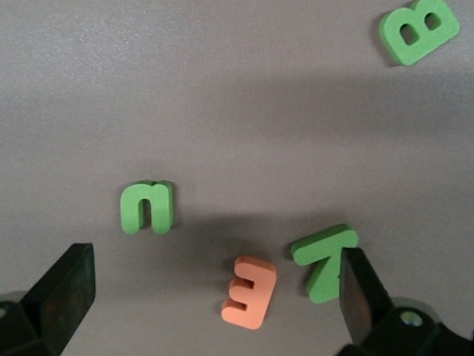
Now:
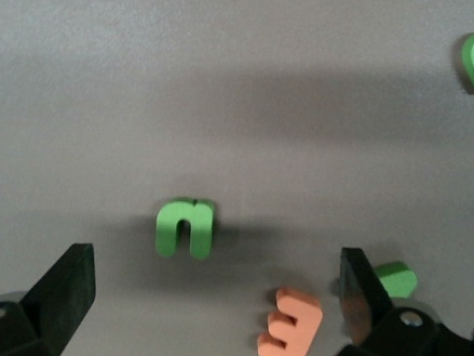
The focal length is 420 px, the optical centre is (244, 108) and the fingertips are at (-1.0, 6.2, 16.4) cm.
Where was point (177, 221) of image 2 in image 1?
[138, 200]
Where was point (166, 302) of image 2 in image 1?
[136, 276]
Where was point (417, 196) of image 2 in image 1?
[354, 169]
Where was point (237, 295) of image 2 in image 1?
[198, 265]
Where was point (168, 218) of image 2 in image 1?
[130, 198]
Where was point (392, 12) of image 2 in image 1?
out of view
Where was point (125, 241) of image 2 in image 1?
[95, 225]
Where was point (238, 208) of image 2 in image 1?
[194, 188]
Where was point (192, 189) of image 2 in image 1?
[152, 174]
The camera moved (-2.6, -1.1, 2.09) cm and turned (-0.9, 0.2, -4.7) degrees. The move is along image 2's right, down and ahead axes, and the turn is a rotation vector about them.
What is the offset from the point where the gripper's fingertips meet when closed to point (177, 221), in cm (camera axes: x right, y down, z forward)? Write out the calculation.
In image 1: (138, 200)
Lens distortion: small
Without the rotation = (138, 200) rotated by (0.9, -0.2, 4.7) degrees = (130, 184)
Parallax in x = 130 − 177 = -47 px
Pixels from centre = 130 − 244 = -114 px
Depth = (focal length × move right − pixels from centre × move ahead) ÷ parallax = (420 × (-2.6) − (-114) × 2.09) ÷ (-47) = (-1092 − (-238.26)) ÷ (-47) = -853.74 ÷ (-47) = 18.2 cm
Right of the camera = (x − centre x) × depth ÷ focal length = (177 − 244) × 18.2 ÷ 420 = -2.9 cm
Down from the camera = (y − centre y) × depth ÷ focal length = (221 − 108) × 18.2 ÷ 420 = 4.9 cm
From the fingertips = (right, down, depth) − fingertips = (-2.9, 4.9, 18.2) − (-1.0, 6.2, 16.4) = (-1.9, -1.3, 1.8) cm
Is that point where the fingertips would close? no
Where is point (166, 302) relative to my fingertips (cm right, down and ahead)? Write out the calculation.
In image 1: (136, 276)
Lens distortion: small
Without the rotation = (136, 276) rotated by (0.9, -0.2, 4.7) degrees = (122, 259)
Parallax in x = 122 − 166 = -44 px
Pixels from centre = 122 − 244 = -122 px
Depth = (focal length × move right − pixels from centre × move ahead) ÷ parallax = (420 × (-2.6) − (-122) × 2.09) ÷ (-44) = (-1092 − (-254.98)) ÷ (-44) = -837.02 ÷ (-44) = 19.0 cm
Right of the camera = (x − centre x) × depth ÷ focal length = (166 − 244) × 19.0 ÷ 420 = -3.5 cm
Down from the camera = (y − centre y) × depth ÷ focal length = (302 − 108) × 19.0 ÷ 420 = 8.8 cm
From the fingertips = (right, down, depth) − fingertips = (-3.5, 8.8, 19.0) − (-1.0, 6.2, 16.4) = (-2.5, 2.6, 2.6) cm
Is that point where the fingertips would close? no
